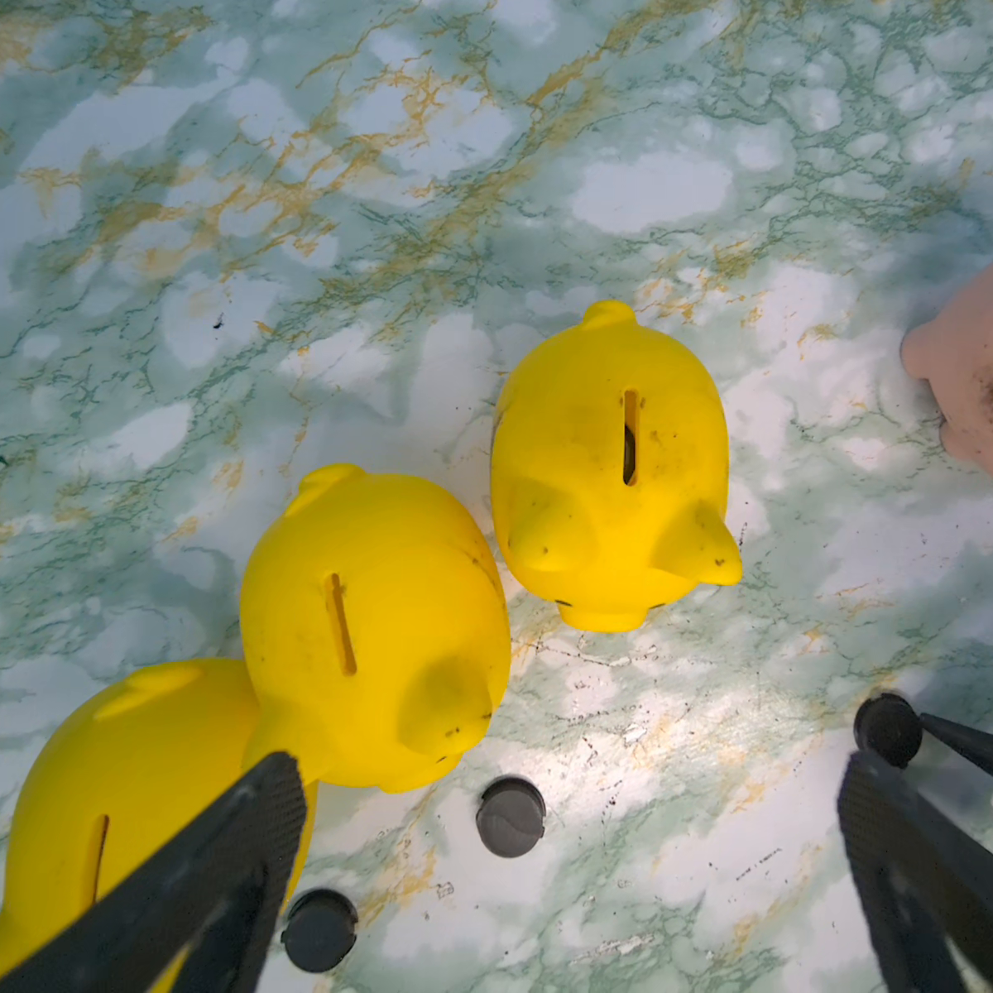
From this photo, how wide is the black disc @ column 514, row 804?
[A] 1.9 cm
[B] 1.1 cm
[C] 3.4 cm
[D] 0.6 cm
[C] 3.4 cm
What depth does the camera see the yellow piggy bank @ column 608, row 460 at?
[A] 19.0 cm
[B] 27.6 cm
[A] 19.0 cm
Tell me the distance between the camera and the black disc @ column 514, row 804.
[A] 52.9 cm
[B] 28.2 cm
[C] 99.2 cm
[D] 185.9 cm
[B] 28.2 cm
